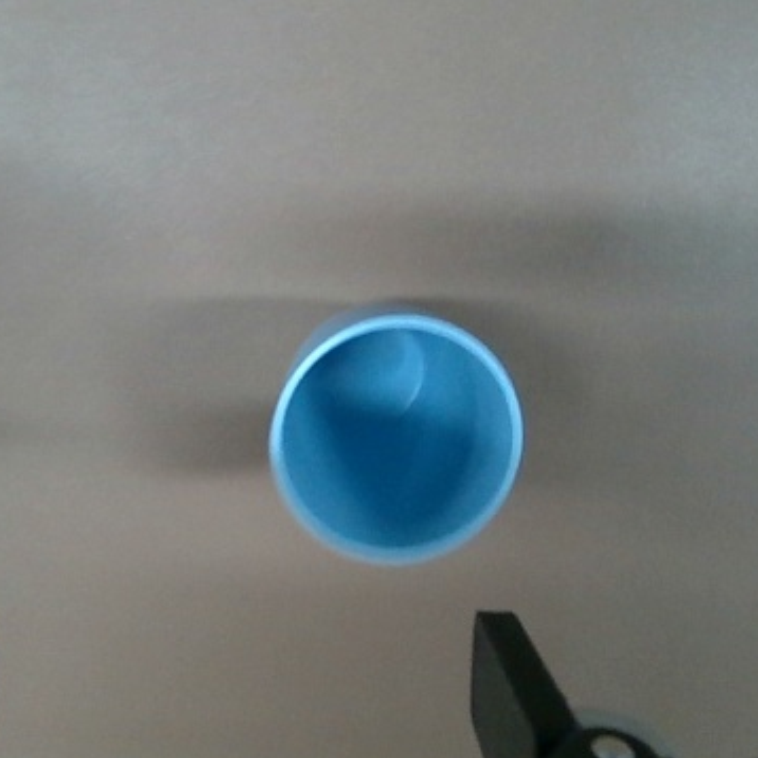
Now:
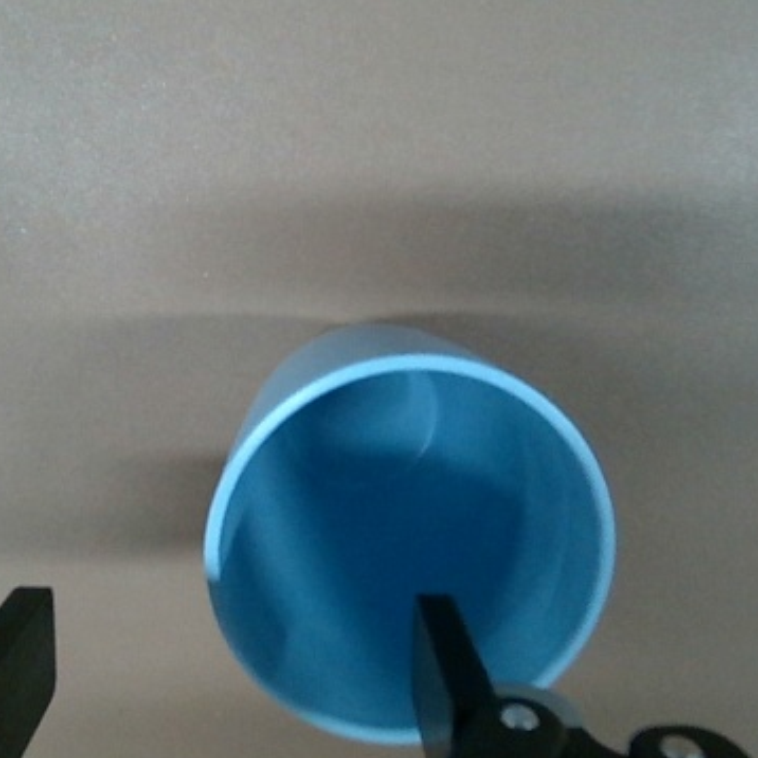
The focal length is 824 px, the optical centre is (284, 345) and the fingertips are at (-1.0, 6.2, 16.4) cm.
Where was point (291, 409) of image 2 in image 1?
[317, 356]
